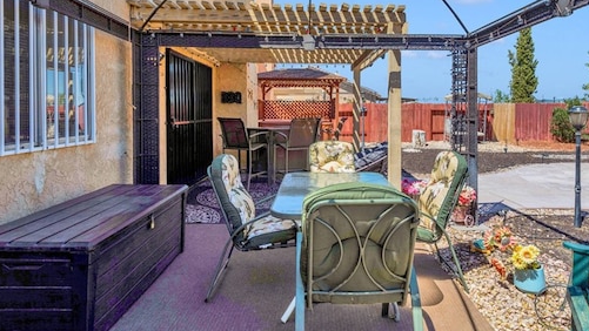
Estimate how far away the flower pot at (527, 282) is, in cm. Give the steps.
Opposite edges: (512, 280), (545, 280)
Real span ≈ 25.7 cm
Span in the image = 545 - 512 = 33 px
Focal length ≈ 390 px
Depth = focal length · real span / span in the image = 390 · 25.7 / 33 = 303.7 cm
